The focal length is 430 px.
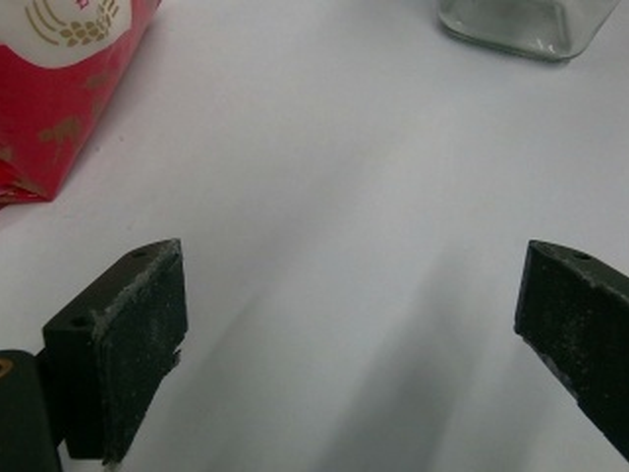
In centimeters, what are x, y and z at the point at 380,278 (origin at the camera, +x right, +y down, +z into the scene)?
(2.1, 1.3, 13.3)

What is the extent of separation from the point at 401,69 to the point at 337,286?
0.369ft

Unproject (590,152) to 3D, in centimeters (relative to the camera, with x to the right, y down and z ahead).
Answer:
(11.4, -3.5, 17.5)

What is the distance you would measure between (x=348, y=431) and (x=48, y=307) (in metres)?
0.088

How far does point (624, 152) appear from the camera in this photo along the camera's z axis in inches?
6.98

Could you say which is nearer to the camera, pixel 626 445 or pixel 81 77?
pixel 626 445

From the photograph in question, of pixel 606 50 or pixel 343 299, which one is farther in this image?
pixel 606 50

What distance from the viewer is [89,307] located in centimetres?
6.6

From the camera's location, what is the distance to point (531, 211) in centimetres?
15.4

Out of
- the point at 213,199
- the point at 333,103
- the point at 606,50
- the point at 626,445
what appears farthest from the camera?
the point at 606,50

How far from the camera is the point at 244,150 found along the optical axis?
154 millimetres

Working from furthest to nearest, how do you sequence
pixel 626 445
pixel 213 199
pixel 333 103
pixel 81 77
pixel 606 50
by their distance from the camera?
pixel 606 50 → pixel 333 103 → pixel 213 199 → pixel 81 77 → pixel 626 445

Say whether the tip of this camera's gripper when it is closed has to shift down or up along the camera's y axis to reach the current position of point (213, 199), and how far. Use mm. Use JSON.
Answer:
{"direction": "up", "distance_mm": 19}

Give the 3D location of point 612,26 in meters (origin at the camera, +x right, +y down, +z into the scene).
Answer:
(0.163, -0.115, 0.231)

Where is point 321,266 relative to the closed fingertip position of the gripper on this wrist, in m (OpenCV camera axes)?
(-0.008, 0.002, 0.020)

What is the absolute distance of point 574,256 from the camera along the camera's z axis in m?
0.084

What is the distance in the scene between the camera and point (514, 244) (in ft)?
0.478

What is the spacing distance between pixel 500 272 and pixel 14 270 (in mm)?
147

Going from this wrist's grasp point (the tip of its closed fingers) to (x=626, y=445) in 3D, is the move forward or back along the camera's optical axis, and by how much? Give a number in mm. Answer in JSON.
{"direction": "back", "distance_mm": 46}

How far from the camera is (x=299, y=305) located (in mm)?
126

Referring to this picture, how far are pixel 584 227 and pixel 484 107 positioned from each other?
0.212 feet

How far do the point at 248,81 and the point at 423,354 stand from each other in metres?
0.125

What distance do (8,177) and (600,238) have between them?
192mm

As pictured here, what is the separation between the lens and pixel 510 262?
142 millimetres

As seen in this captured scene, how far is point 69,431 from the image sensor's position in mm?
64

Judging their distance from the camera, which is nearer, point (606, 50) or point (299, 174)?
point (299, 174)

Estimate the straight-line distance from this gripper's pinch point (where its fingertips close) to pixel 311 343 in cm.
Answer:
2.6
